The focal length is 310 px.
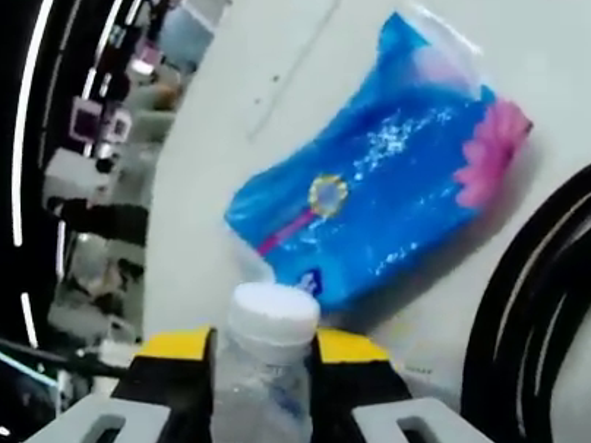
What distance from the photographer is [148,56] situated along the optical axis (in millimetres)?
2574

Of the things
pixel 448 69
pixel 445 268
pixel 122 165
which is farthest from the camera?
pixel 122 165

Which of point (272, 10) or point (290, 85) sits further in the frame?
point (272, 10)

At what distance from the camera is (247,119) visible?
0.318 metres

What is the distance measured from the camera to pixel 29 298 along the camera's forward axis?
3.666 metres

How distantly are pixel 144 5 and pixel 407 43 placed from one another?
5.869 m

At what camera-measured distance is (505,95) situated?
0.316 ft

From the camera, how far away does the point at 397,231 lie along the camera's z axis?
10.7 cm

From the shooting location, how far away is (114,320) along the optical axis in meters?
2.302

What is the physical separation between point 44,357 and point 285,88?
25.25 inches

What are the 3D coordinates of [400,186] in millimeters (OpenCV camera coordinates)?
(39, -12, 110)

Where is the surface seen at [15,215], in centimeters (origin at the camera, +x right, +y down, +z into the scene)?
(-424.4, 2.7, 329.4)

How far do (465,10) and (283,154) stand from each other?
16.7 cm

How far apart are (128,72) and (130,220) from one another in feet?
5.193

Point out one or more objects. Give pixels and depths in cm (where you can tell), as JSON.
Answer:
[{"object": "white cap", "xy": [271, 309], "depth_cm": 10.0}, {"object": "coiled black cable", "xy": [552, 291]}, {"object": "pink flower", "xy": [490, 155], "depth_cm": 8.2}]

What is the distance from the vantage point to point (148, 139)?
2.064 m

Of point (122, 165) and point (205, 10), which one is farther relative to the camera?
point (122, 165)

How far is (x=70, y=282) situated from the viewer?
3923 mm
